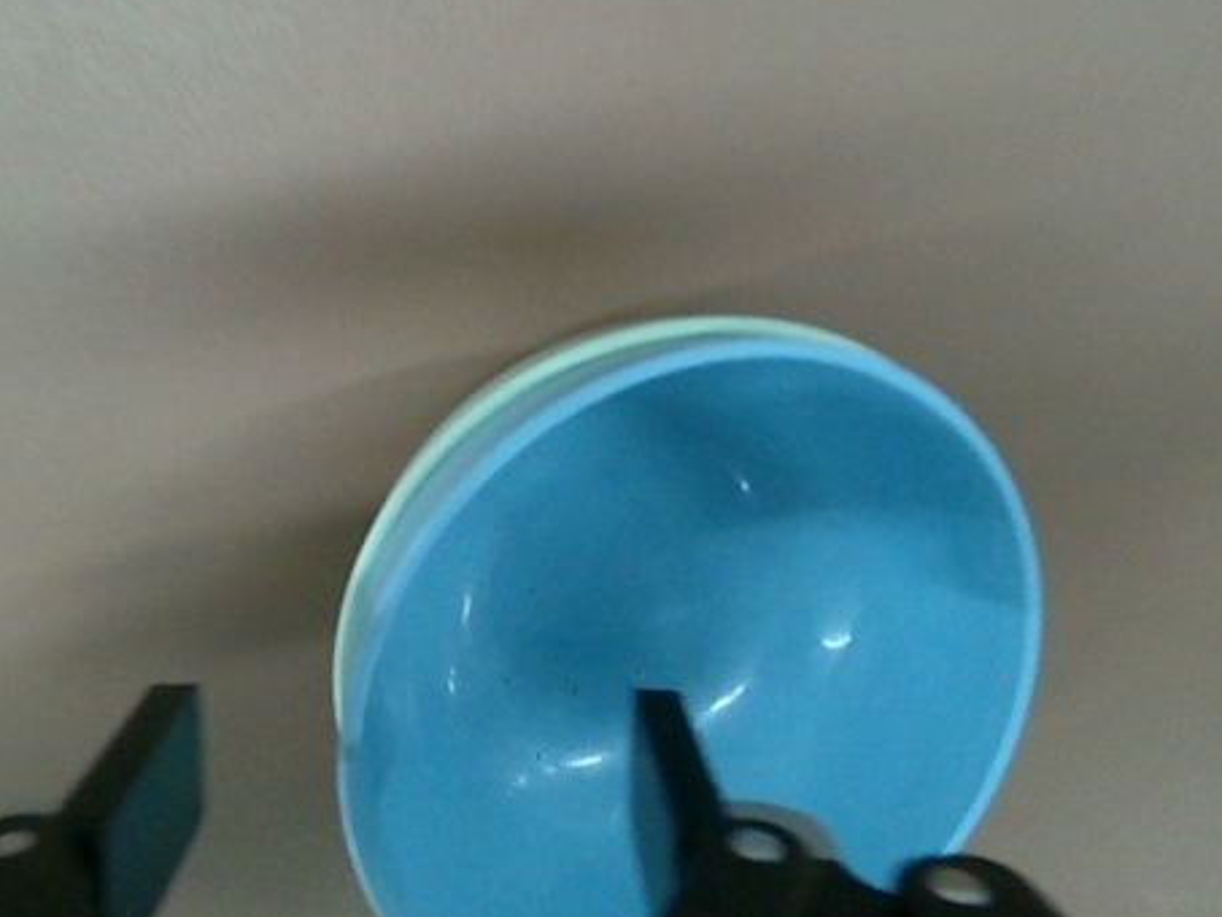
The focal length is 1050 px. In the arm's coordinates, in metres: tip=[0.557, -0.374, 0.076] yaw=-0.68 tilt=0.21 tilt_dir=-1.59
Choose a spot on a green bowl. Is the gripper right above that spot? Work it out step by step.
Green bowl: at (387, 521)
Spot straight below the gripper: (395, 575)
Gap right in the image ≈ -0.001 m
Gap up in the image ≈ 0.022 m
Image right, in the arm's axes = (cos(yaw), sin(yaw)) = (cos(-0.68), sin(-0.68)) = (0.778, -0.629)
Image up, in the arm's axes = (-sin(yaw), cos(yaw)) = (0.629, 0.778)
Move = gap right × image right + gap up × image up = -0.001 × (0.778, -0.629) + 0.022 × (0.629, 0.778) = (0.013, 0.018) m
Target = tip + move = (0.557, -0.374) + (0.013, 0.018) = (0.570, -0.356) m
Length of the move = √(0.013² + 0.018²) = 0.022 m
Lined up (within 0.02 m)? 0.022 ≥ 0.02, so no
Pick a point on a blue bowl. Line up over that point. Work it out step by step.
Blue bowl: at (743, 624)
Spot straight below the gripper: (395, 575)
Gap right in the image ≈ 0.078 m
Gap up in the image ≈ -0.020 m
Image right, in the arm's axes = (cos(yaw), sin(yaw)) = (cos(-0.68), sin(-0.68)) = (0.778, -0.629)
Image up, in the arm's axes = (-sin(yaw), cos(yaw)) = (0.629, 0.778)
Move = gap right × image right + gap up × image up = 0.078 × (0.778, -0.629) + (-0.020) × (0.629, 0.778) = (0.048, -0.065) m
Target = tip + move = (0.557, -0.374) + (0.048, -0.065) = (0.605, -0.439) m
Length of the move = √(0.048² + (-0.065)²) = 0.081 m
Already lined up (within 0.02 m)? 0.081 ≥ 0.02, so no
